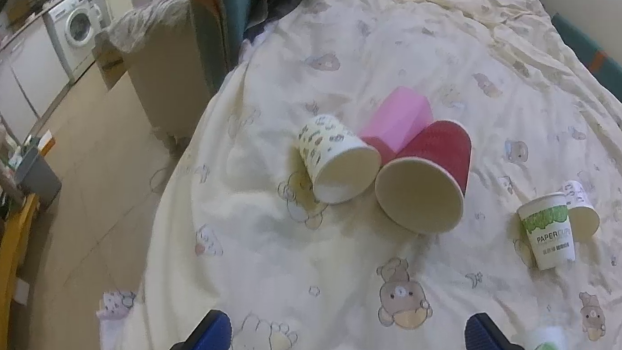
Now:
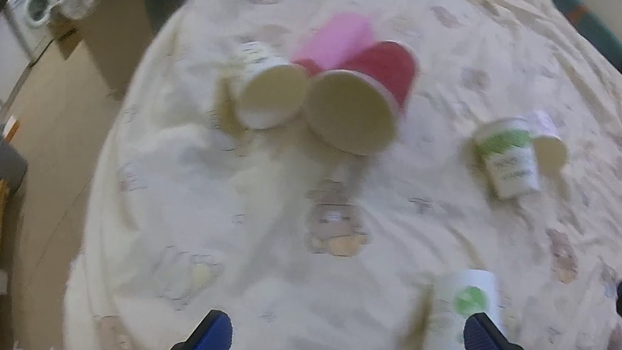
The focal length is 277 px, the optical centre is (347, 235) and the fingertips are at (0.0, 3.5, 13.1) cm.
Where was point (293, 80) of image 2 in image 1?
[367, 162]
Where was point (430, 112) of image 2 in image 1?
[480, 189]
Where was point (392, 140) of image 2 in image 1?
[455, 224]
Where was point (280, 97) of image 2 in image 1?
[353, 176]
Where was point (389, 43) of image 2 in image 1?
[446, 123]
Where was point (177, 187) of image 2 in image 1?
[254, 255]
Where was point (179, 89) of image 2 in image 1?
[252, 155]
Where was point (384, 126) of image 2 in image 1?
[450, 212]
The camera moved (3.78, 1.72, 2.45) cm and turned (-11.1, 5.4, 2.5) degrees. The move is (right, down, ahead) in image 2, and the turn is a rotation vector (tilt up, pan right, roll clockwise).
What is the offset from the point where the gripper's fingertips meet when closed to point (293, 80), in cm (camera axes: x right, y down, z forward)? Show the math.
Same point in image 1: (367, 162)
Lens distortion: too large to triangulate
Depth by eye: about 20.6 cm
Right of the camera: about -4.6 cm
Down from the camera: about -13.2 cm
Offset = (right, down, depth) - fingertips = (-4.6, -13.2, 20.6) - (0.0, 3.5, 13.1) = (-4.6, -16.7, 7.5) cm
Would the fingertips close on that exact spot? no
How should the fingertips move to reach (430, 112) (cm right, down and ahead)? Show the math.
Same point in image 1: (480, 189)
Lens distortion: too large to triangulate
Depth by eye: about 29.3 cm
Right of the camera: about 9.8 cm
Down from the camera: about -14.4 cm
Offset = (right, down, depth) - fingertips = (9.8, -14.4, 29.3) - (0.0, 3.5, 13.1) = (9.8, -17.9, 16.2) cm
Would the fingertips close on that exact spot? no
